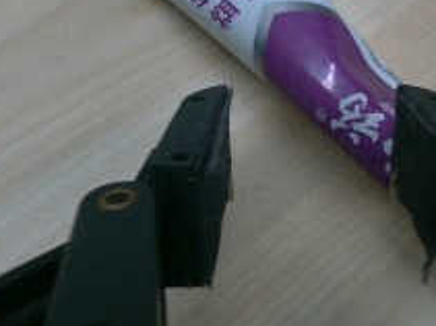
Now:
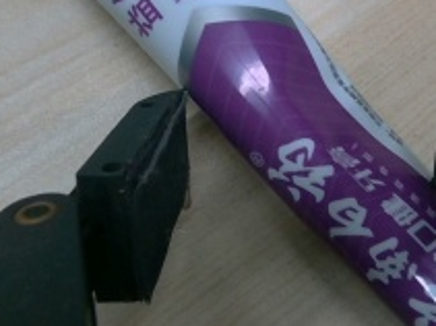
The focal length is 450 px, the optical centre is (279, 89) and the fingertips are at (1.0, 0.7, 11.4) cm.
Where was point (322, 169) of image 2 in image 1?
[376, 115]
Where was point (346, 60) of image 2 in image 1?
[380, 55]
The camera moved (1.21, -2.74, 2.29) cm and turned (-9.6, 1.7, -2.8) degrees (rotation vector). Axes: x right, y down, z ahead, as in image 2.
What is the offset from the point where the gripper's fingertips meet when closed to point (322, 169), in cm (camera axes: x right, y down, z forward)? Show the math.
Match in image 1: (376, 115)
Lens distortion: small
Corrected for the turn = (376, 115) rotated by (9.6, -1.7, 2.8) degrees = (363, 44)
Parallax in y = 44 − 169 = -125 px
Pixels from centre = 44 − 89 = -45 px
Depth = (focal length × move down − pixels from centre × move ahead) ÷ parallax = (450 × (-2.74) − (-45) × 2.29) ÷ (-125) = (-1233 − (-103.05)) ÷ (-125) = -1129.95 ÷ (-125) = 9.0 cm
Right of the camera = (x − centre x) × depth ÷ focal length = (322 − 279) × 9.0 ÷ 450 = 0.9 cm
Down from the camera = (y − centre y) × depth ÷ focal length = (169 − 89) × 9.0 ÷ 450 = 1.6 cm
From the fingertips = (right, down, depth) − fingertips = (0.9, 1.6, 9.0) − (1.0, 0.7, 11.4) = (-0.1, 0.9, -2.4) cm
Would closing now pinch that exact spot? yes
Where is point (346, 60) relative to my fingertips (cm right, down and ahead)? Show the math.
Match in image 1: (380, 55)
Lens distortion: small
Corrected for the turn = (380, 55) rotated by (9.6, -1.7, 2.8) degrees = (372, -17)
Parallax in y = -17 − 60 = -77 px
Pixels from centre = -17 − 89 = -106 px
Depth = (focal length × move down − pixels from centre × move ahead) ÷ parallax = (450 × (-2.74) − (-106) × 2.29) ÷ (-77) = (-1233 − (-242.74)) ÷ (-77) = -990.26 ÷ (-77) = 12.9 cm
Right of the camera = (x − centre x) × depth ÷ focal length = (346 − 279) × 12.9 ÷ 450 = 1.9 cm
Down from the camera = (y − centre y) × depth ÷ focal length = (60 − 89) × 12.9 ÷ 450 = -0.8 cm
From the fingertips = (right, down, depth) − fingertips = (1.9, -0.8, 12.9) − (1.0, 0.7, 11.4) = (0.9, -1.5, 1.5) cm
Would closing now pinch that exact spot? no
